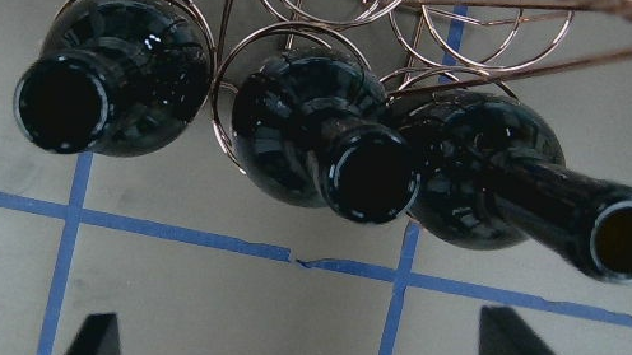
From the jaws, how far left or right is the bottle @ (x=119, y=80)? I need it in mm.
Left: 49 mm.

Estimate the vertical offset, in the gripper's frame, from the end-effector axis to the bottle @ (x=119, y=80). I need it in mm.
Up: 65 mm.

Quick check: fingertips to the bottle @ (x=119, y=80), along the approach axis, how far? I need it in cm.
~1.3 cm.

